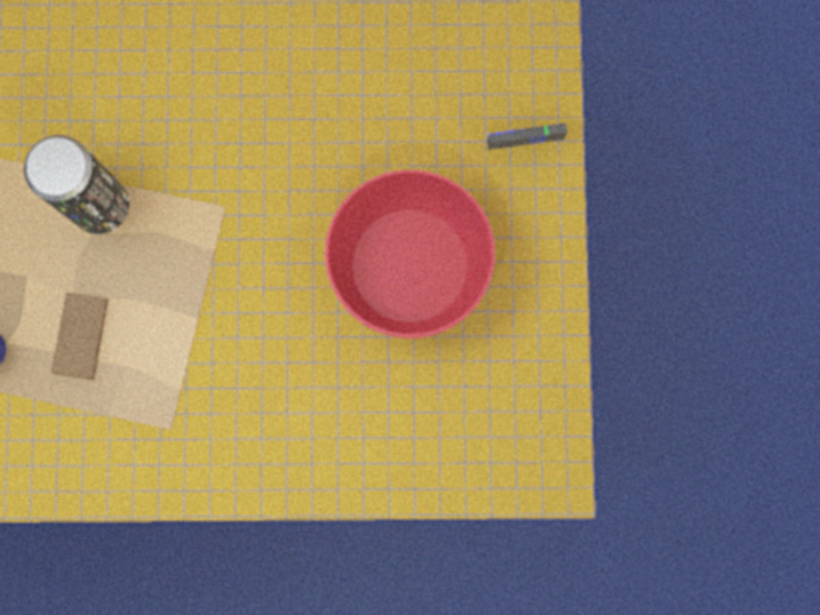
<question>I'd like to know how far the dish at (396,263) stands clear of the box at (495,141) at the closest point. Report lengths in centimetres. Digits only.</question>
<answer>5.8</answer>
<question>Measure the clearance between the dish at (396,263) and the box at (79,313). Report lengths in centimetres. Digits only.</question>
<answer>19.7</answer>
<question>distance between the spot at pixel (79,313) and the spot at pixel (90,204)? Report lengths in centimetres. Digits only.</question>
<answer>11.7</answer>
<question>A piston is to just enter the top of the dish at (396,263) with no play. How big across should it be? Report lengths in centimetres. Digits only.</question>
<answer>13.6</answer>
